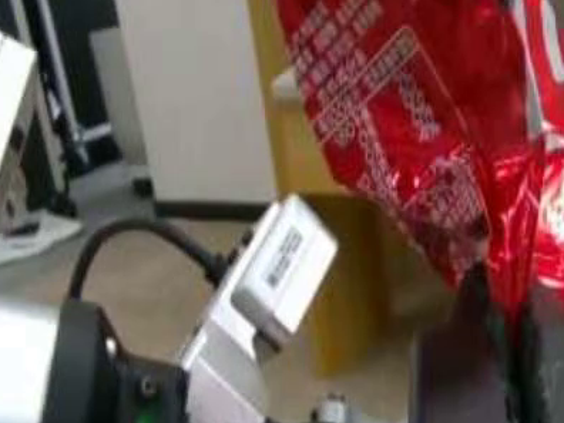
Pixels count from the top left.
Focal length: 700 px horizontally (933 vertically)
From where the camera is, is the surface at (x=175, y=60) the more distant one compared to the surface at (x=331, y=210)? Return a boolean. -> true
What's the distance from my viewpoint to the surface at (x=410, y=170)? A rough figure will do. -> 14 cm
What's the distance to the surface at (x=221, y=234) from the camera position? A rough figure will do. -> 214 cm
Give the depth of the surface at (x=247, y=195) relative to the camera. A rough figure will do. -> 217 cm
